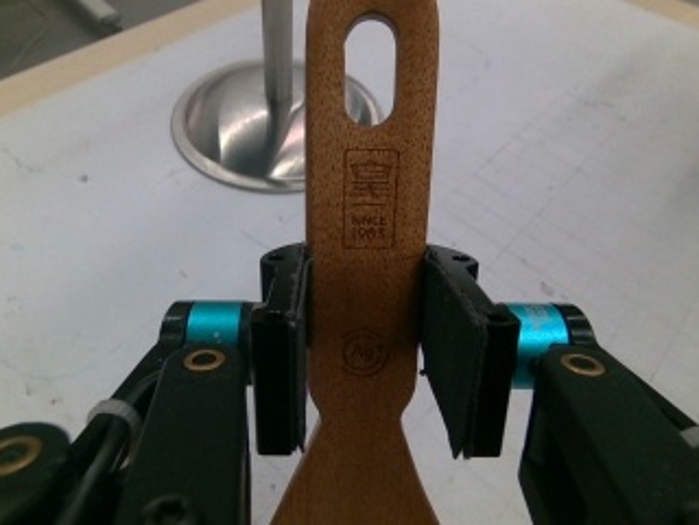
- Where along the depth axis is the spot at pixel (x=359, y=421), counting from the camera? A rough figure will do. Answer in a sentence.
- The spot at pixel (x=359, y=421) has a depth from the camera of 4 in.
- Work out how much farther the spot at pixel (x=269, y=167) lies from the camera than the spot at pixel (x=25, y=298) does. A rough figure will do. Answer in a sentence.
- Relative to the camera, the spot at pixel (x=269, y=167) is deeper than the spot at pixel (x=25, y=298) by 3 in.
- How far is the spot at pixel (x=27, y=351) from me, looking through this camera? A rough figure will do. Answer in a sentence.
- The depth of the spot at pixel (x=27, y=351) is 9 in.
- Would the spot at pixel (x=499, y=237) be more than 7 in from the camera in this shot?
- yes
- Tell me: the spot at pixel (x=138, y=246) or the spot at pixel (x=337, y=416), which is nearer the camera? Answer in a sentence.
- In the comparison between the spot at pixel (x=138, y=246) and the spot at pixel (x=337, y=416), the closer to the camera is the spot at pixel (x=337, y=416).
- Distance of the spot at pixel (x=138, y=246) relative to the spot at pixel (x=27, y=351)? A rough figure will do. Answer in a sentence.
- Between the spot at pixel (x=27, y=351) and the spot at pixel (x=138, y=246), the distance is 3 in.
